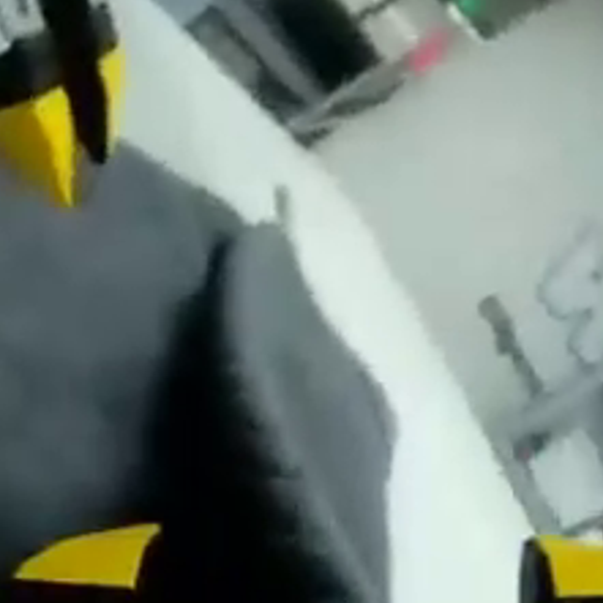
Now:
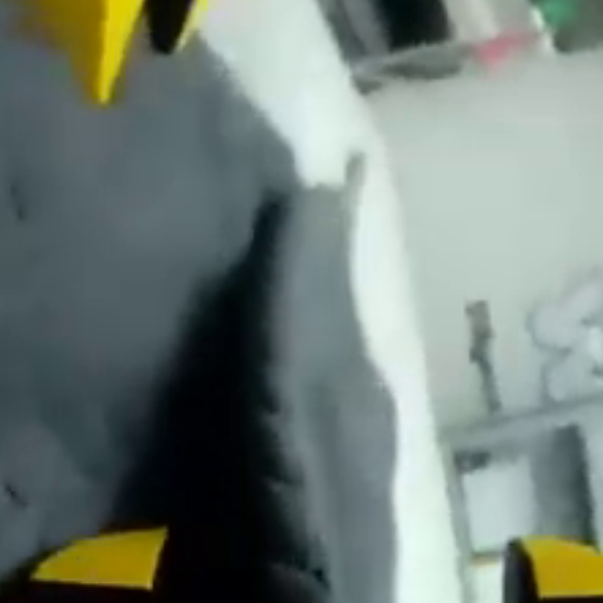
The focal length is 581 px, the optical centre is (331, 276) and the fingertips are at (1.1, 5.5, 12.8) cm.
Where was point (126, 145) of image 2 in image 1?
[96, 229]
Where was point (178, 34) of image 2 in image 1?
[105, 147]
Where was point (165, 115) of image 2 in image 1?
[118, 201]
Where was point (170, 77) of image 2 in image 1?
[114, 175]
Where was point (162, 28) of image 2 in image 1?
[94, 147]
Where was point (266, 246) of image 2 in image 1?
[219, 272]
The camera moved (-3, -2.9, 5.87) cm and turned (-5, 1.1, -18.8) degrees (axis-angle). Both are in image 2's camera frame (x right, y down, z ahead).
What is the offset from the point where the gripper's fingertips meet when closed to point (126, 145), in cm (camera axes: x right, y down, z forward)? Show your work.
Same point in image 1: (96, 229)
Lens distortion: large, but it mostly cancels out here
Corrected for the turn = (96, 229) rotated by (5, -1.1, 18.8) degrees = (116, 100)
Disparity in y = 100 - 145 = -45 px
Pixels from centre = 100 - 276 = -176 px
Depth = (focal length * move down - pixels from centre * move ahead) / disparity = (581 * (-2.9) - (-176) * 5.87) / (-45) = (-1684.9 - (-1033.12)) / (-45) = -651.78 / (-45) = 14.5 cm
Right of the camera ~ -5.4 cm
Down from the camera ~ -3.5 cm
Offset = (right, down, depth) - fingertips = (-5.4, -3.5, 14.5) - (1.1, 5.5, 12.8) = (-6.5, -9.0, 1.7) cm
Between the fingers? no
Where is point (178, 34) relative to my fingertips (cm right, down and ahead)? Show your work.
Same point in image 1: (105, 147)
Lens distortion: too large to triangulate
Estimated depth ~ 15.5 cm
Right of the camera ~ -4.5 cm
Down from the camera ~ -7.1 cm
Offset = (right, down, depth) - fingertips = (-4.5, -7.1, 15.5) - (1.1, 5.5, 12.8) = (-5.6, -12.6, 2.7) cm
Between the fingers? no
